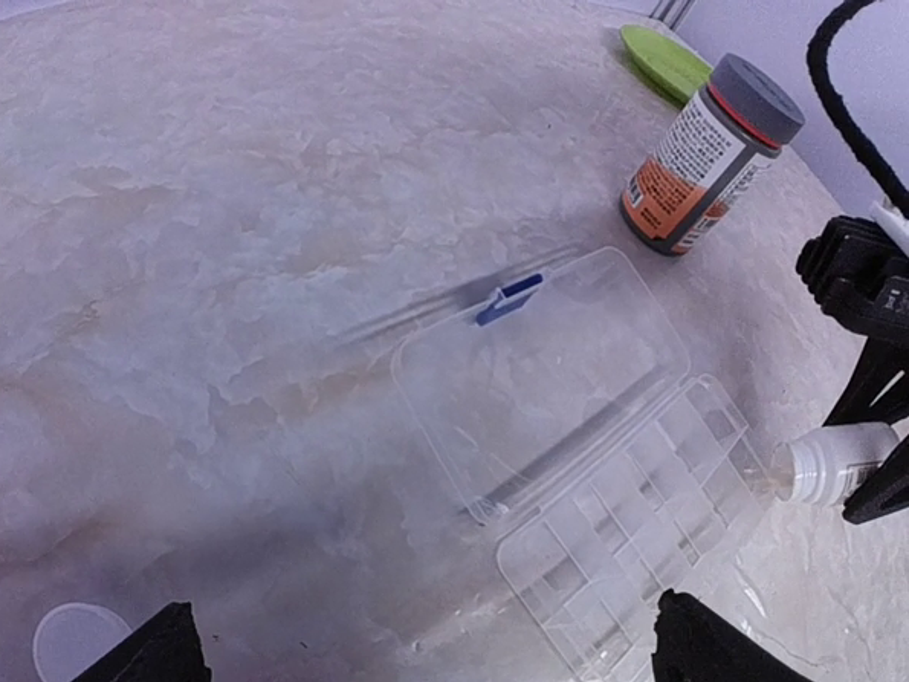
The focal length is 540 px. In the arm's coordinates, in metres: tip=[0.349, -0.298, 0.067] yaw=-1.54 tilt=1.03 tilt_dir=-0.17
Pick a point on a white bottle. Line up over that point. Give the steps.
White bottle: pixel (825, 465)
Where the gripper would land: (367, 643)
Gap right in the picture ≈ 0.169 m
Gap up in the picture ≈ 0.046 m
Picture right, in the arm's axes = (cos(yaw), sin(yaw)) = (cos(-1.54), sin(-1.54)) = (0.031, -1.000)
Picture up, in the arm's axes = (-sin(yaw), cos(yaw)) = (1.000, 0.031)
Move = gap right × picture right + gap up × picture up = 0.169 × (0.031, -1.000) + 0.046 × (1.000, 0.031) = (0.051, -0.168) m
Goal = tip + move = (0.349, -0.298) + (0.051, -0.168) = (0.400, -0.466) m
Length of the move = √(0.051² + (-0.168)²) = 0.176 m
Lined up to begin with (within 0.02 m)? 0.176 ≥ 0.02, so no
